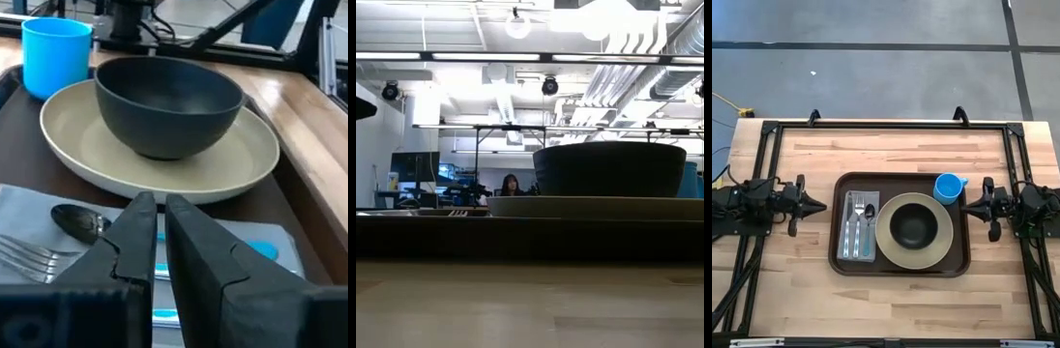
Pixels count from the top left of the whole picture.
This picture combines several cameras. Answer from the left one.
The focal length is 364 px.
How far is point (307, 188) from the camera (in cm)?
33.3
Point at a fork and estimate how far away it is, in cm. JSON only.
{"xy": [22, 253], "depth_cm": 25.3}
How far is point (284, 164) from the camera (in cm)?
37.6
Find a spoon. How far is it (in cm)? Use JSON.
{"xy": [75, 219], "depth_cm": 27.2}
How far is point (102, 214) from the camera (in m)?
0.30
